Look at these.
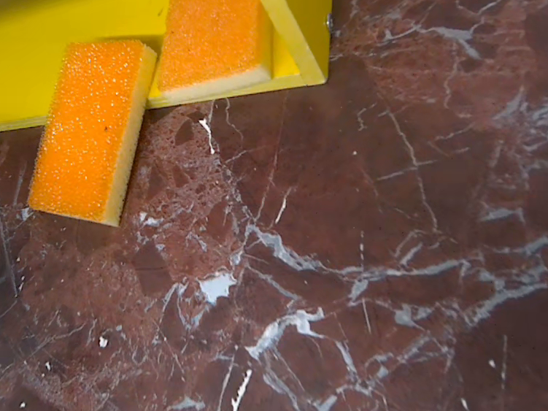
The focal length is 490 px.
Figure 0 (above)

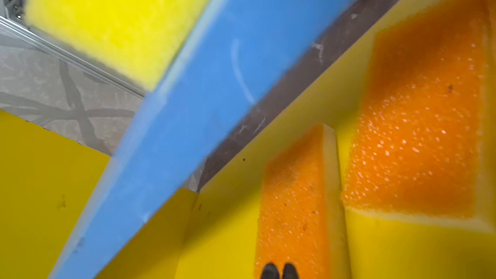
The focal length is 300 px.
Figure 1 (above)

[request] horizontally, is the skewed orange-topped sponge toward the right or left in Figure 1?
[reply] right
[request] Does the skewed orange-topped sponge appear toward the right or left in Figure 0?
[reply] left
